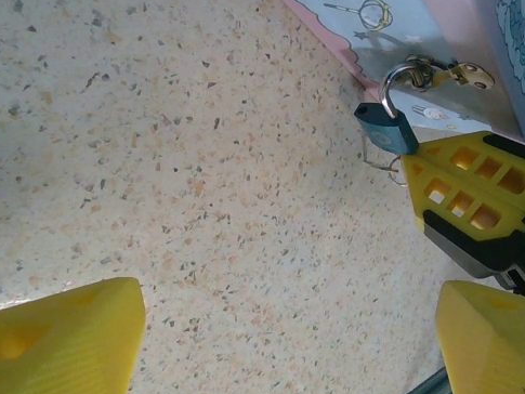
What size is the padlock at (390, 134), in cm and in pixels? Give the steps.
Real size ≈ 2.8 cm
Edge pixels: (372, 103), (402, 154)
Size in the image = √((402 − 372)² + (154 − 103)²) = 59 px
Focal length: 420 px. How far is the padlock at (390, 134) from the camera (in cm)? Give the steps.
Depth = focal length × real size / size in the image = 420 × 2.8 / 59 = 19.9 cm
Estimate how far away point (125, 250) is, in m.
0.135
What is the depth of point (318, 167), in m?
0.207
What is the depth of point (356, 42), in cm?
17.4
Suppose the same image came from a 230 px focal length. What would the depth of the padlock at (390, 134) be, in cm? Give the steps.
Depth = focal length × real size / size in the image = 230 × 2.8 / 59 = 10.9 cm
